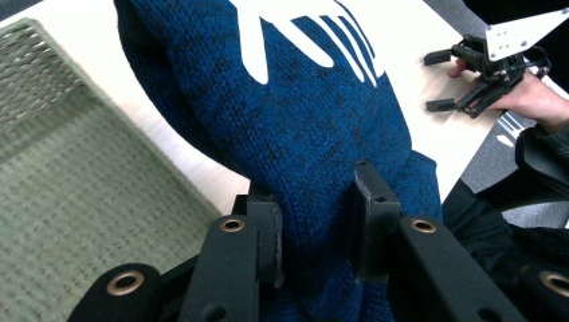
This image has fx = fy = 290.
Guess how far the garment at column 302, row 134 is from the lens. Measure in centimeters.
8.5 centimeters
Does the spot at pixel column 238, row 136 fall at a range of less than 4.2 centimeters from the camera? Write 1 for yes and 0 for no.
0
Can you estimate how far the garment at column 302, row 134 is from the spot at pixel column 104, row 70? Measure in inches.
16.0 inches
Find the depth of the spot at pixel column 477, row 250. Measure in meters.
0.513 meters
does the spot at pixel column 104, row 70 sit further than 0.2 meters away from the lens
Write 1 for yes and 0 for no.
1
